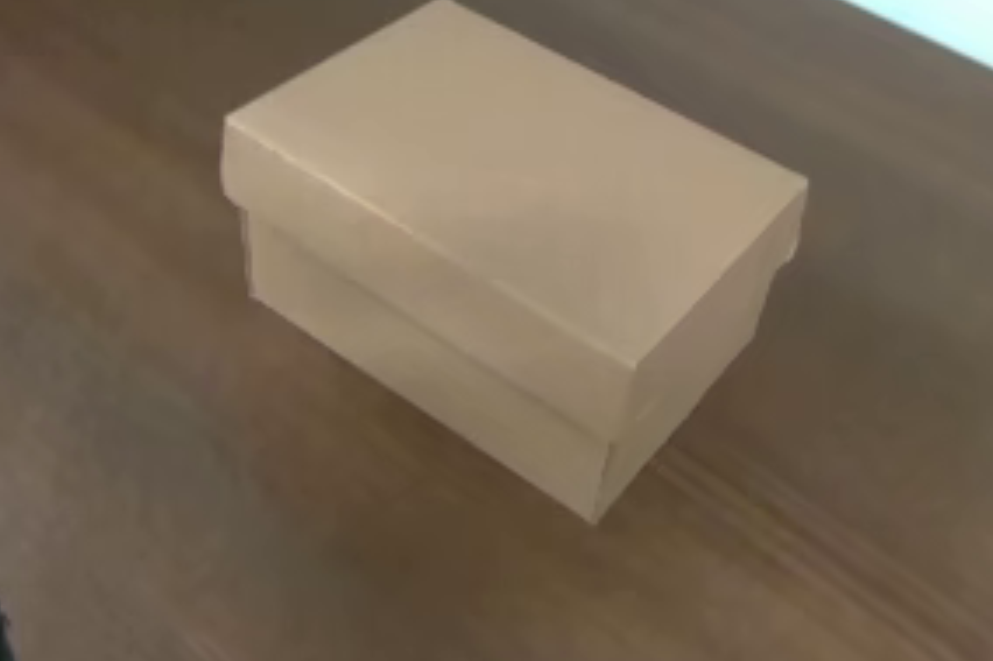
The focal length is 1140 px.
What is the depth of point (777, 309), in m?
0.559
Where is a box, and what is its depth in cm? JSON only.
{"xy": [522, 239], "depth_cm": 42.1}
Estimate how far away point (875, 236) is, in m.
0.608
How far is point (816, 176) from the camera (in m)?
0.641
